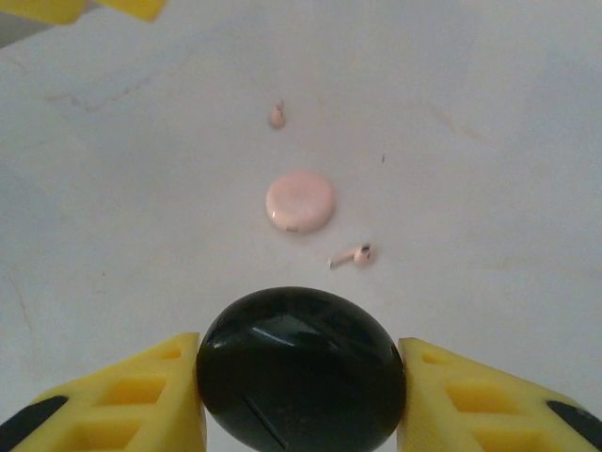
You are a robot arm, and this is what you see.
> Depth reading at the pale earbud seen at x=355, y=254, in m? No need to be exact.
0.25
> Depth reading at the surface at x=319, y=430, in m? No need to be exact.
0.08
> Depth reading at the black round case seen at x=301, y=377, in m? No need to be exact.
0.07
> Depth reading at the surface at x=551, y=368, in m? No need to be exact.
0.21
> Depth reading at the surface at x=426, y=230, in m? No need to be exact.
0.26
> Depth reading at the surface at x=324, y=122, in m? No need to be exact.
0.33
